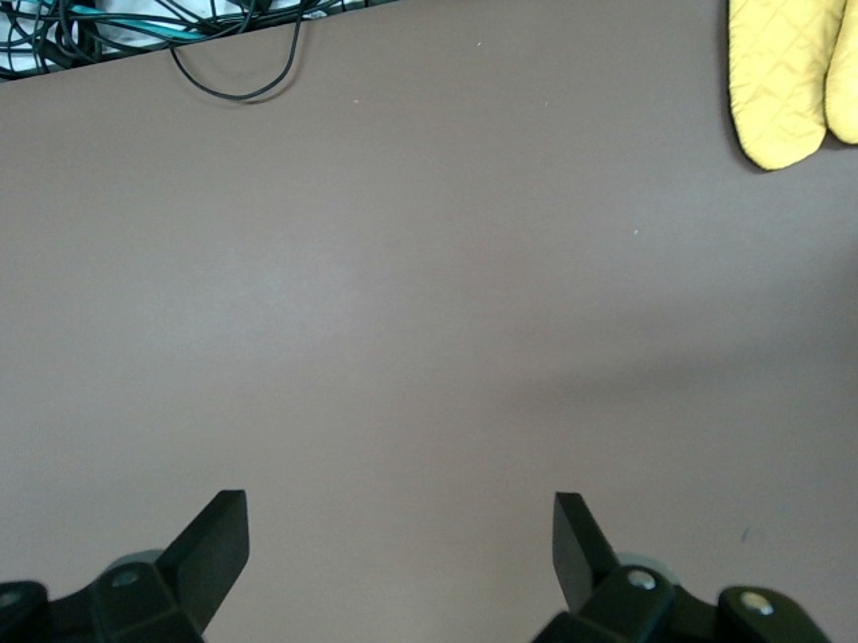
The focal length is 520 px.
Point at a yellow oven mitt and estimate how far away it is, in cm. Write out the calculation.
Position in the image: (782, 39)
Edges: (729, 85), (825, 85)
Size in pixels = 825 - 729 = 96 px
Physical size ≈ 10.0 cm
Depth = focal length × physical size / size in pixels = 520 × 10.0 / 96 = 54.2 cm
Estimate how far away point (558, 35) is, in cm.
59.0
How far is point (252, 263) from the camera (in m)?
0.615
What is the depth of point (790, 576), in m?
0.606
